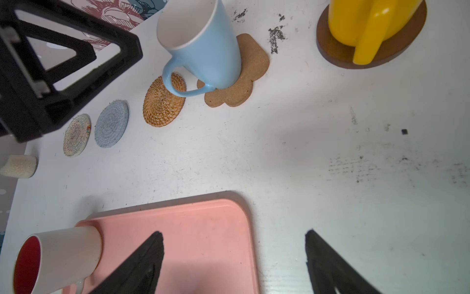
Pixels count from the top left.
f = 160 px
left-right and up-down from the tool axis to the light blue mug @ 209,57	3 cm to the left / 9 cm up
closest to end effector among the dark brown coaster @ 336,52 and the cup @ 57,258	The dark brown coaster
finger-to-tan rattan coaster @ 164,104 gap	29 cm
forward TCP travel left to the light blue mug	15 cm
